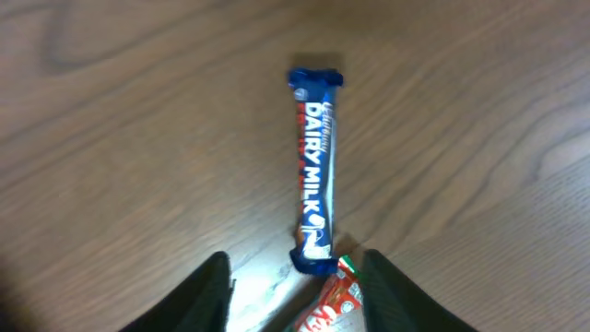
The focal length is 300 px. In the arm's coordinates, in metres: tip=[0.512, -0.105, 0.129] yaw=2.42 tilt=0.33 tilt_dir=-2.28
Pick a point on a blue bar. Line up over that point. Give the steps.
Blue bar: at (314, 171)
Where the gripper would land: (293, 193)
Gap right in the image ≈ 0.014 m
Gap up in the image ≈ 0.020 m
Image right, in the arm's axes = (cos(yaw), sin(yaw)) = (cos(2.42), sin(2.42)) = (-0.751, 0.661)
Image up, in the arm's axes = (-sin(yaw), cos(yaw)) = (-0.661, -0.751)
Move = gap right · image right + gap up · image up = 0.014 · (-0.751, 0.661) + 0.020 · (-0.661, -0.751) = (-0.024, -0.006) m
New position = tip + move = (0.512, -0.105) + (-0.024, -0.006) = (0.488, -0.111) m
Distance to move = √((-0.024)² + (-0.006)²) = 0.025 m
Already lined up (within 0.02 m)? 0.025 ≥ 0.02, so no
